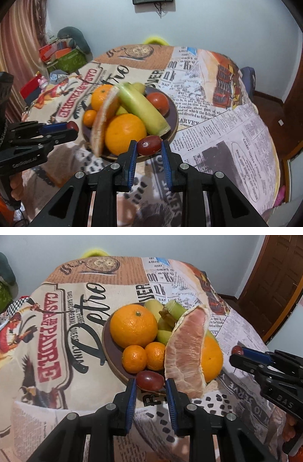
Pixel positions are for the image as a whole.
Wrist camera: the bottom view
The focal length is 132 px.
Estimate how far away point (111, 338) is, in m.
0.180
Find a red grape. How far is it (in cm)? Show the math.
Position in the image: (149, 380)
Opposite edges: (149, 392), (152, 371)
Span in pixels = sqrt((152 - 149)^2 + (392 - 371)^2) = 21 px
Real span ≈ 2.0 cm
Depth = focal length * real span / span in pixels = 132 * 2.0 / 21 = 12.6 cm
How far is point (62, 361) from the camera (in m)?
0.156
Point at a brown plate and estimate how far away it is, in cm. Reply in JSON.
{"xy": [107, 347], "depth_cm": 16.7}
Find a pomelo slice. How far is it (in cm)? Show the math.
Position in the image: (187, 350)
Opposite edges: (165, 349), (202, 351)
Span in pixels = sqrt((202 - 165)^2 + (351 - 349)^2) = 37 px
Real span ≈ 4.0 cm
Depth = focal length * real span / span in pixels = 132 * 4.0 / 37 = 14.3 cm
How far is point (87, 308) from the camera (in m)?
0.252
